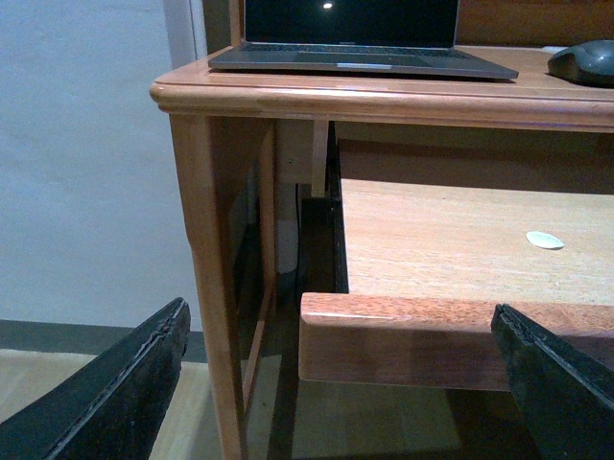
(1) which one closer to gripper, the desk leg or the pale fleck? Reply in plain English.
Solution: Between the desk leg and the pale fleck, the end effector is closest to the pale fleck.
